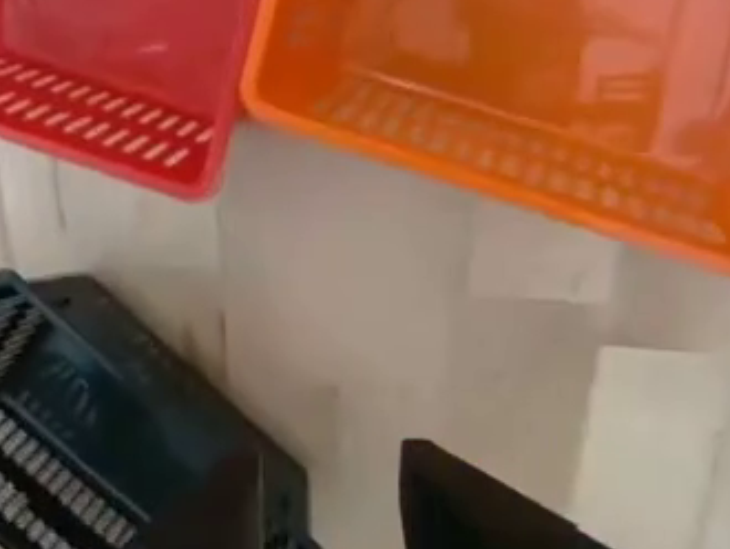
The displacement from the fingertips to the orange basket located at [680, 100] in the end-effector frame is 4 inches to the right, 2 inches up and 5 inches forward.
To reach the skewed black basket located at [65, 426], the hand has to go left.
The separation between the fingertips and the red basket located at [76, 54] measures 9 inches.
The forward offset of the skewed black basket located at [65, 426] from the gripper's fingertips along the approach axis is 8 inches.
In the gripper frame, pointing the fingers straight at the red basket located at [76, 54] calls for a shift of 3 inches to the left and 3 inches up.
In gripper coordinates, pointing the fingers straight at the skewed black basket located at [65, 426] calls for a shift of 4 inches to the left and 4 inches down.
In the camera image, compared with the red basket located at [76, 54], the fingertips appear lower.
